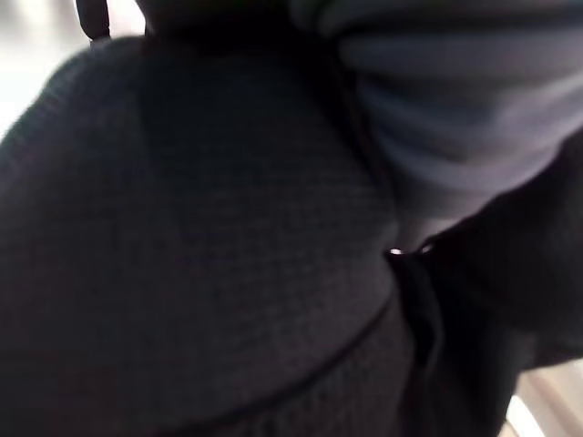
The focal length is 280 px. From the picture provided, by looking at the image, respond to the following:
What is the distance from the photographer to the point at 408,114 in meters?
0.059

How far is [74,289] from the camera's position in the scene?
5.0 centimetres

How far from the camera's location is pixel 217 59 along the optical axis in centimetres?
6.4

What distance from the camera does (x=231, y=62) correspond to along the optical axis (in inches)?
2.53

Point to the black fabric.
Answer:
[201,256]

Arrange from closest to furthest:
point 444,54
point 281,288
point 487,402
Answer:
point 444,54 < point 281,288 < point 487,402

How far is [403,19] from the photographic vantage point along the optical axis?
4.5cm

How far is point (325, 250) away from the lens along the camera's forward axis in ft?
0.242

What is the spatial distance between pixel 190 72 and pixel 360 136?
40 mm

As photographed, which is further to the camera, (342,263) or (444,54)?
(342,263)

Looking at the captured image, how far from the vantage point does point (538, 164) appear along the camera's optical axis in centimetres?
6.5

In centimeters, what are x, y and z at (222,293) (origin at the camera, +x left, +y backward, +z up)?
(1.6, -6.0, -1.3)

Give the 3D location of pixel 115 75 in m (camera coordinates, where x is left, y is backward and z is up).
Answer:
(0.039, -0.061, 0.034)

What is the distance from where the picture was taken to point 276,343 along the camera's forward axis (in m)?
0.067

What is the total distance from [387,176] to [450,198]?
0.016 m

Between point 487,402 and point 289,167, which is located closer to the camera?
point 289,167

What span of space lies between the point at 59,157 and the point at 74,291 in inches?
1.07

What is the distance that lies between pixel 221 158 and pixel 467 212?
0.195 feet
